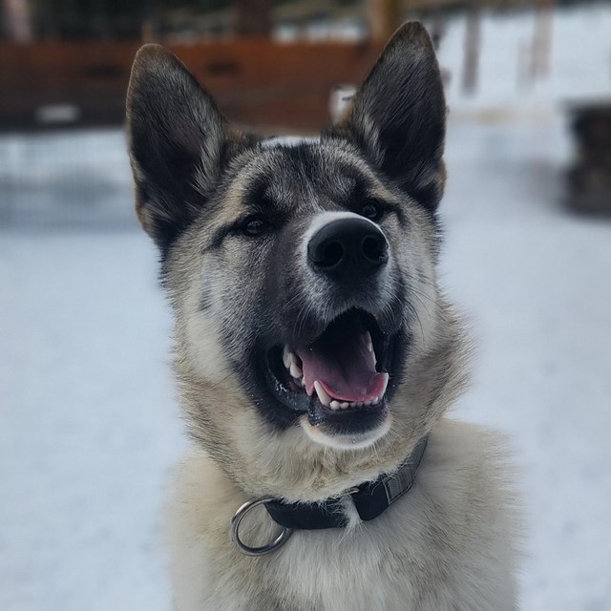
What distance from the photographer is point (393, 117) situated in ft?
6.43

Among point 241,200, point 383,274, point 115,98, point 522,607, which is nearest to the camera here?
point 383,274

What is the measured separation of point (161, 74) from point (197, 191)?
0.38m

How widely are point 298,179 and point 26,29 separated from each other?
25.8 ft

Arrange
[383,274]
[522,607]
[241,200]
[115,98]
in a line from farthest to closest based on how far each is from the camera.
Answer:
1. [115,98]
2. [522,607]
3. [241,200]
4. [383,274]

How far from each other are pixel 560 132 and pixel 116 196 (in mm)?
6734

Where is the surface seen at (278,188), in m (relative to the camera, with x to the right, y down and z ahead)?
(-0.08, -0.33, 1.78)

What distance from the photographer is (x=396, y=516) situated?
1.61 m

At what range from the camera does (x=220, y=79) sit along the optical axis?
23.6ft

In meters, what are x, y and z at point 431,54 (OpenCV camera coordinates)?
(0.35, -0.70, 1.79)

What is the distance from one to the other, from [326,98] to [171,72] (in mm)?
6455

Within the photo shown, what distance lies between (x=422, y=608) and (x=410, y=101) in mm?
1382

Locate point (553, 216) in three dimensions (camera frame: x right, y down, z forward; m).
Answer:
(3.00, -1.08, 7.71)

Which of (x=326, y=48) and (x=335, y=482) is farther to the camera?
(x=326, y=48)

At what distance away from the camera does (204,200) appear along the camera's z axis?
2.00m

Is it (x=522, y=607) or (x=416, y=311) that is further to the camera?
(x=522, y=607)

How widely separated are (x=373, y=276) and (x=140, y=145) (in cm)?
82

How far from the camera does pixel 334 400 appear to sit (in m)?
1.51

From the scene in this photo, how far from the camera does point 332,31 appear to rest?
964cm

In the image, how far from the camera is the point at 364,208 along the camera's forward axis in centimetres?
179

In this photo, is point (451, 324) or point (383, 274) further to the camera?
point (451, 324)

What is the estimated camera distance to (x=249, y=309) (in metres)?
1.71

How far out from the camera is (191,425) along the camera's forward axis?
180 centimetres
